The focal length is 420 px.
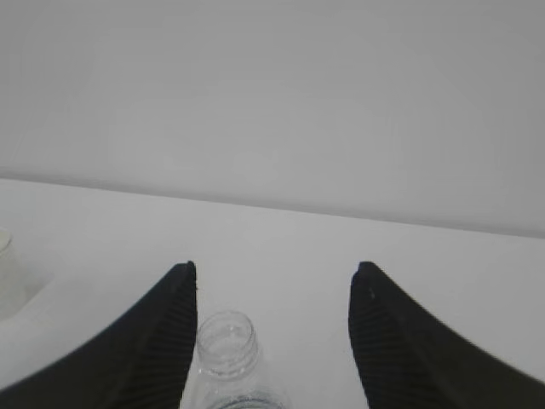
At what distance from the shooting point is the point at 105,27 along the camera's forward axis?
509 mm

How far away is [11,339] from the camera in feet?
1.394

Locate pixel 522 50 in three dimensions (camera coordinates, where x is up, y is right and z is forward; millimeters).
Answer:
(133, 238, 404)

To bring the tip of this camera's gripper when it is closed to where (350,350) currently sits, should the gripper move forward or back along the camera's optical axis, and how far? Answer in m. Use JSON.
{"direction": "forward", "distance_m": 0.258}

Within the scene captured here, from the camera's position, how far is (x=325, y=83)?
47.4 cm

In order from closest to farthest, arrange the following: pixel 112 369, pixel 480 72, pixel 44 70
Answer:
1. pixel 112 369
2. pixel 480 72
3. pixel 44 70

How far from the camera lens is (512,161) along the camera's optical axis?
0.468m

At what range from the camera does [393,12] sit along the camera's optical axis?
0.414 metres

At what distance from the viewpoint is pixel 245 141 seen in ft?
1.797

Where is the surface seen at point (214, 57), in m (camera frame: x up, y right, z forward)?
(0.154, -0.071, 0.492)

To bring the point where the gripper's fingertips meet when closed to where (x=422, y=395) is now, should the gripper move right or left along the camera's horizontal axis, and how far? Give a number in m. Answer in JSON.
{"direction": "right", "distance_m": 0.026}

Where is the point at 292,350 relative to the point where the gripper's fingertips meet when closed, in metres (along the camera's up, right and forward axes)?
(-0.123, 0.018, 0.263)

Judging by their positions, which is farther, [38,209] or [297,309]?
[38,209]

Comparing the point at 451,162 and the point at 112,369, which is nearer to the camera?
the point at 112,369

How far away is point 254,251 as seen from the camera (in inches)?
20.23

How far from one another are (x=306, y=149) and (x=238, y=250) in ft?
0.502

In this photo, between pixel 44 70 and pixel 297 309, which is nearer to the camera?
pixel 297 309

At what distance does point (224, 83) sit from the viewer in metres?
0.508

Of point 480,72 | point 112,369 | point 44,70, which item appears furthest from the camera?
point 44,70

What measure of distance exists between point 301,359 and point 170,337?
0.311 metres

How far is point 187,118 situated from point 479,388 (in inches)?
20.61

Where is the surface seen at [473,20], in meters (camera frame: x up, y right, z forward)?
(0.161, 0.189, 0.401)

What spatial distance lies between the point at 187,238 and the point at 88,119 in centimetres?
22.7

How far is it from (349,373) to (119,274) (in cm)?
29.0

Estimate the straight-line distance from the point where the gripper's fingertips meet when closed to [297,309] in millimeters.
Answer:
321

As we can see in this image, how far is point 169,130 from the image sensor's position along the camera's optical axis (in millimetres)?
571

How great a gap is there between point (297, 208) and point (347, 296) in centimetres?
17.9
